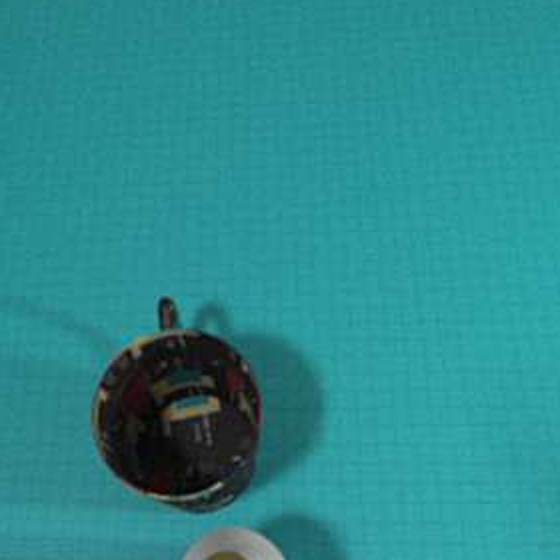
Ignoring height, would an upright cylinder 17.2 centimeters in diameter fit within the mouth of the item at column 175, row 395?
No.

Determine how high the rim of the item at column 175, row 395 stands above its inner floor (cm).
10.5 centimeters.

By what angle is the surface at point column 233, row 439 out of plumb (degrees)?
90°.

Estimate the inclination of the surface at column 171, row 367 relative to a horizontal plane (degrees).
85°.

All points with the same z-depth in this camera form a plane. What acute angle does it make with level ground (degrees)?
24°.

